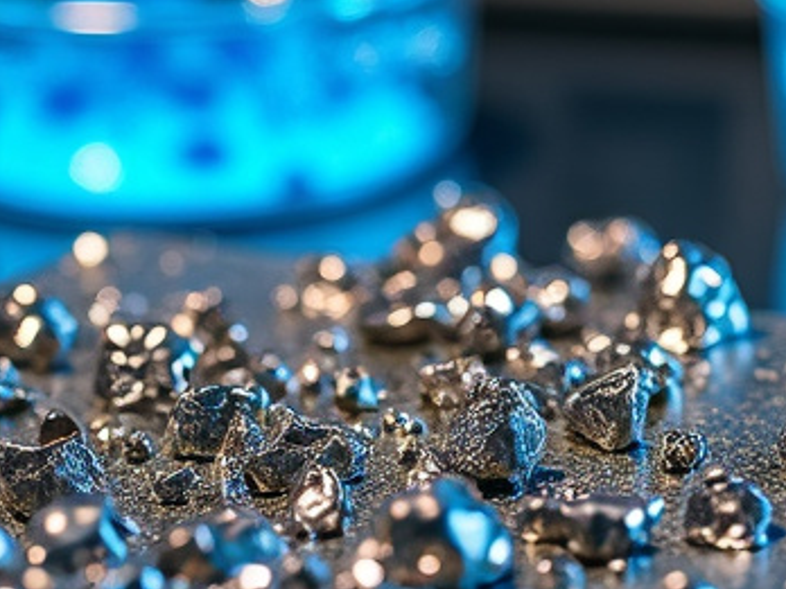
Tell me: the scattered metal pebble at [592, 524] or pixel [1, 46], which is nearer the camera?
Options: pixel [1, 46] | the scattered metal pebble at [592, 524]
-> the scattered metal pebble at [592, 524]
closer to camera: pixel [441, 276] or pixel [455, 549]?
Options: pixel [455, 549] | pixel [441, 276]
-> pixel [455, 549]
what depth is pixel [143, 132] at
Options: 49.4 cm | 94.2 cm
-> 49.4 cm
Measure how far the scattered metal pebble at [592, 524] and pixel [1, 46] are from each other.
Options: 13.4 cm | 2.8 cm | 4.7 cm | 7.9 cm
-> 13.4 cm
